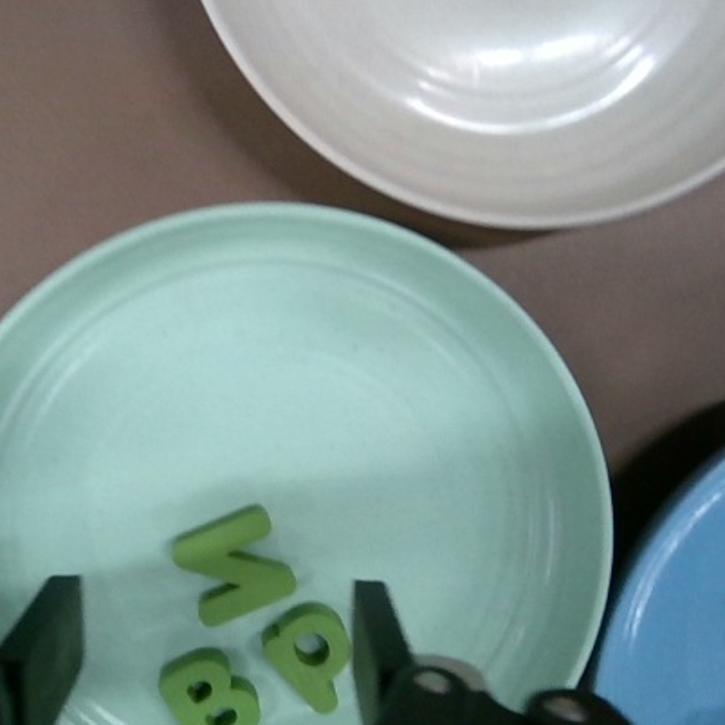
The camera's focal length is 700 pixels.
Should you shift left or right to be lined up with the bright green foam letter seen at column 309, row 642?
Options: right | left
right
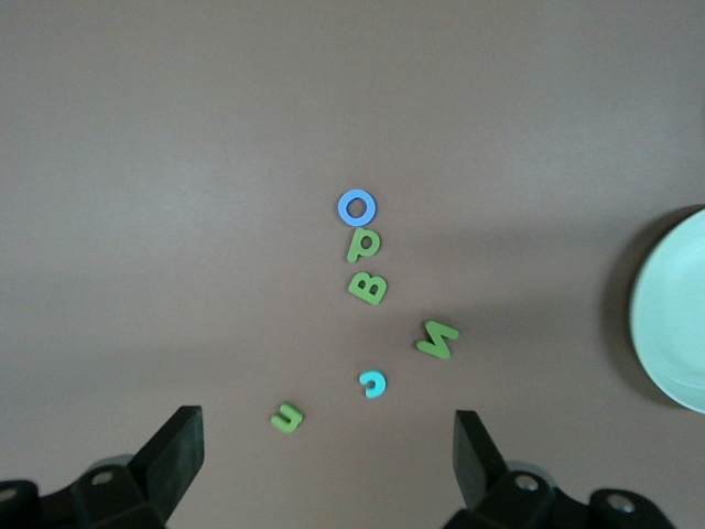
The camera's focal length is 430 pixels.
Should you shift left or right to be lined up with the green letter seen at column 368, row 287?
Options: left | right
right
